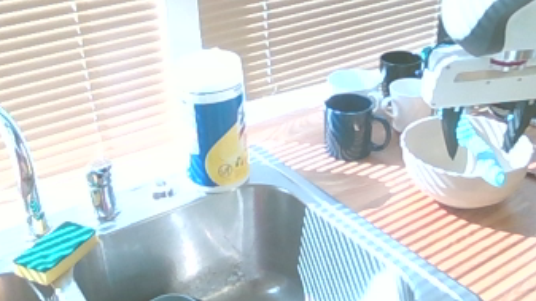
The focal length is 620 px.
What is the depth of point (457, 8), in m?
0.642
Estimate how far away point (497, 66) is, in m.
0.784
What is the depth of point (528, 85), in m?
0.816
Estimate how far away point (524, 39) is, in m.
0.641
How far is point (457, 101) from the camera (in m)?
0.815
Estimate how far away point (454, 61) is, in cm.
78.4
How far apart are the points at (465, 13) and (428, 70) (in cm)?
17.6
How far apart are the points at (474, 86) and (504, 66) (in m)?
0.046
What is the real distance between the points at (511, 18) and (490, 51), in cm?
5.3
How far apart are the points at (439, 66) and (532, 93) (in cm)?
14.4
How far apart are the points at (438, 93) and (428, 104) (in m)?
0.019
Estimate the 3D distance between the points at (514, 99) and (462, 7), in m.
0.253
